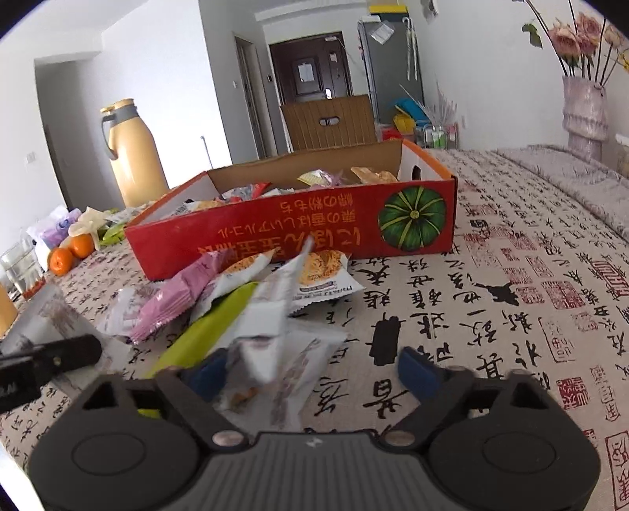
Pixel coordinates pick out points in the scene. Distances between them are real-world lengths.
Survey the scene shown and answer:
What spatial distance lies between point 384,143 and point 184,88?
9.299ft

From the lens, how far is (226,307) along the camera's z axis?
0.174m

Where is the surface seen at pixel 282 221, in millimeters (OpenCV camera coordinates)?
(-28, -52, 239)

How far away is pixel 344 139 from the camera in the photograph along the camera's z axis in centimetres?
114.0

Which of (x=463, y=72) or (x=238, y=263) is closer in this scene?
(x=238, y=263)

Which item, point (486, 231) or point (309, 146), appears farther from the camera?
point (309, 146)

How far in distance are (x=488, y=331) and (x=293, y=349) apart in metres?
0.122

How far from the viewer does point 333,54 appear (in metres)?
3.506

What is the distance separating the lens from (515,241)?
0.240 m

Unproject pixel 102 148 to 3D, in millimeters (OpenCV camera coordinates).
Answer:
(-2596, -1651, 2562)

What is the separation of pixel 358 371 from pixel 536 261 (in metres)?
0.196

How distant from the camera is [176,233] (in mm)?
253

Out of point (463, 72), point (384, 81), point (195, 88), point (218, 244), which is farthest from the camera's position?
point (384, 81)

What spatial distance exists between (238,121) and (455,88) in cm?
225.2

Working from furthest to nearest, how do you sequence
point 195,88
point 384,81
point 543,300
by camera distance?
point 384,81 > point 195,88 > point 543,300

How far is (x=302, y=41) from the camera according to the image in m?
3.397

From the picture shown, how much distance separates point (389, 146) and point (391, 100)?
275.8 cm

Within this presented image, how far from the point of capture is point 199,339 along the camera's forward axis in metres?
0.156

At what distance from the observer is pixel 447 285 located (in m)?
0.207

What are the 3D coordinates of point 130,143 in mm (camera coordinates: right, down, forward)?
(-470, -356, 570)

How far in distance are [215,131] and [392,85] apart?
72.15 inches

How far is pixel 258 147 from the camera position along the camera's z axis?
3.344 meters

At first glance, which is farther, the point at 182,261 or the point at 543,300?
the point at 182,261
